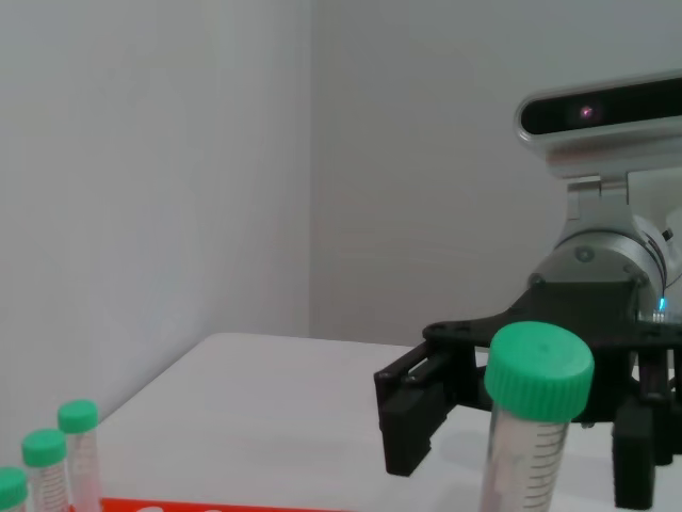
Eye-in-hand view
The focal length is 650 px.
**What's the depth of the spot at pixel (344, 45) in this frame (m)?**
1.050 m

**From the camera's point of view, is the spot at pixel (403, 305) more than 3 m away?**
no

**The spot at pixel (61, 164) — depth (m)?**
0.496 m

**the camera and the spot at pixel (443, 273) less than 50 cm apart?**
no

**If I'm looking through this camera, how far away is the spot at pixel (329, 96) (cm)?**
107.3 cm

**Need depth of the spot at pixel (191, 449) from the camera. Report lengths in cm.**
50.8 cm

